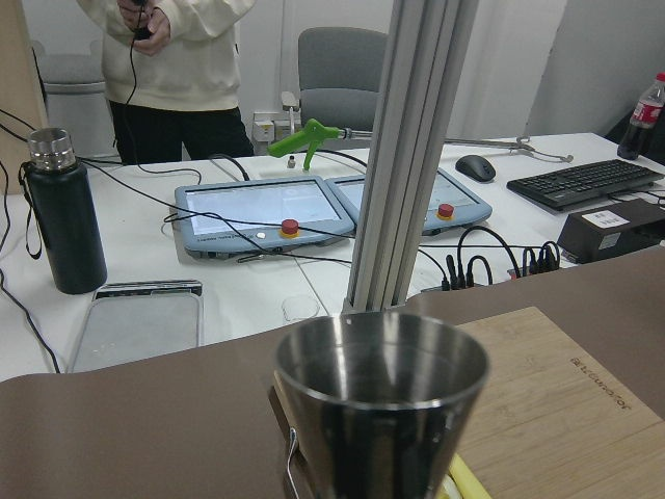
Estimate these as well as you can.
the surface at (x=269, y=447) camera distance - 40.9 cm
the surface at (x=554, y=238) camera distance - 96.1 cm
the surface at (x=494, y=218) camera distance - 100.9 cm
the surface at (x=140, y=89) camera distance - 125.1 cm
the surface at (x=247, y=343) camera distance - 50.4 cm
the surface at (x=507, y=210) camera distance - 104.9 cm
